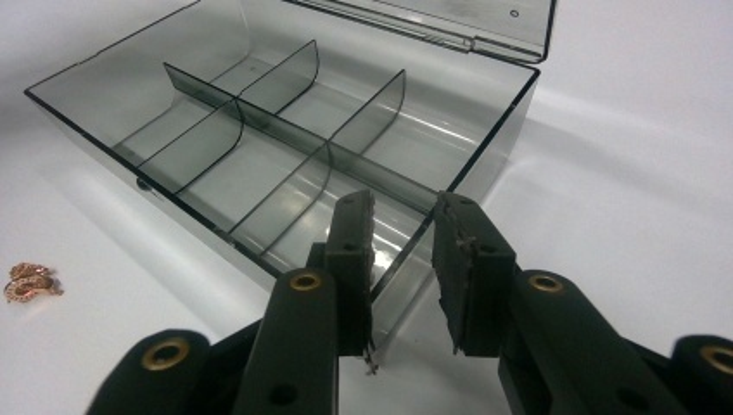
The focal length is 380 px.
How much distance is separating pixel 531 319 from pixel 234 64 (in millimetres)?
239

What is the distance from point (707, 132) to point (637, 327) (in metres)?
0.12

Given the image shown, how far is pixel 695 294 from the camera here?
5.26 inches

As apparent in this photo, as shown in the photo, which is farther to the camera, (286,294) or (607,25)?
(607,25)

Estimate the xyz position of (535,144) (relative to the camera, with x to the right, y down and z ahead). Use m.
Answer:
(0.083, -0.031, 0.183)

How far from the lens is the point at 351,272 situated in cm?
7.2

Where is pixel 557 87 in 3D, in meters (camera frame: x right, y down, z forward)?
(0.107, -0.067, 0.208)

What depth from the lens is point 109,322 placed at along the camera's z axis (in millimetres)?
143

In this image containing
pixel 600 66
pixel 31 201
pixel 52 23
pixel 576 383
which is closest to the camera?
pixel 576 383

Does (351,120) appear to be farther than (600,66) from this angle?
No

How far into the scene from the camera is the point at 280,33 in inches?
8.60

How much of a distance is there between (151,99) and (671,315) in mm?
257

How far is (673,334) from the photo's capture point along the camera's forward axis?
126 mm

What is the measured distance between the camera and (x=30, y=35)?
293mm

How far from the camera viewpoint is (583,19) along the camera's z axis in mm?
249

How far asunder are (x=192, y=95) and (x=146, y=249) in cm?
9.1

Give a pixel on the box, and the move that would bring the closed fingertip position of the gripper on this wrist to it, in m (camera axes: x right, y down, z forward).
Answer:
(261, 130), offset (-0.060, -0.045, 0.074)

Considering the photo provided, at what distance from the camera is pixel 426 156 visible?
18.1cm
